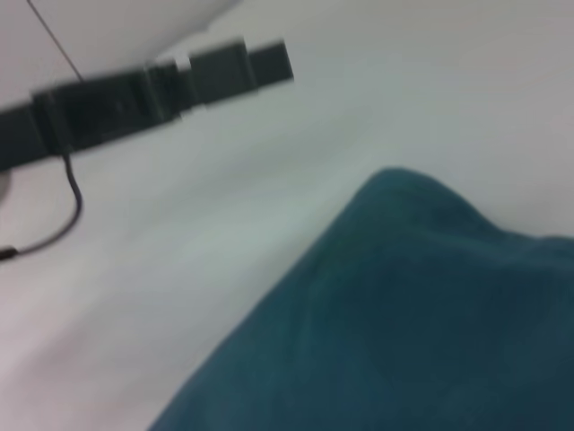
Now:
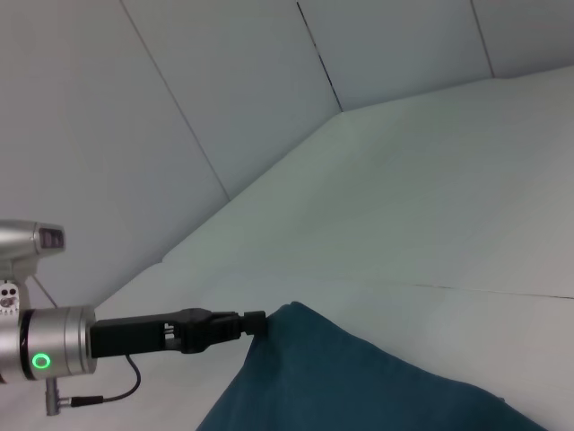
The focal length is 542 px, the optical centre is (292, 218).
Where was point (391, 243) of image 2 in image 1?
[549, 31]
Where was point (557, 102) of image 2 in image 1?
out of view
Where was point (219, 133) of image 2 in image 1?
out of view
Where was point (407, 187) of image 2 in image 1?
out of view
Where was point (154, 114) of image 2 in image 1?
out of view
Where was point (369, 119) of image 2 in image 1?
out of view
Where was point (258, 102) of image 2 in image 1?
out of view
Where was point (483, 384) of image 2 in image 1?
out of view
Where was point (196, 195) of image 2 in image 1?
out of view
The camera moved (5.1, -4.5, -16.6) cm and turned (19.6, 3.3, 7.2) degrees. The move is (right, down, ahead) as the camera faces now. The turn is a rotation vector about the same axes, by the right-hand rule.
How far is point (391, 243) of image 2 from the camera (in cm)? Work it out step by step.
In image 1: (549, 31)
Lens distortion: small
Without the rotation = (549, 31) rotated by (-19.6, -3.3, -7.2) degrees = (485, 199)
Shift in x = 485 - 391 = 94 px
Pixels from centre = 485 - 292 = 193 px
Depth = (focal length × move right - pixels from centre × move ahead) / shift = (542 × 5.1 - 193 × (-16.6)) / 94 = (2764.2 - (-3203.8)) / 94 = 5968 / 94 = 63.5 cm
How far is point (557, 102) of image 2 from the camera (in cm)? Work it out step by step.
In image 1: out of view, so can't triangulate
Estimated depth ≈ 78.1 cm
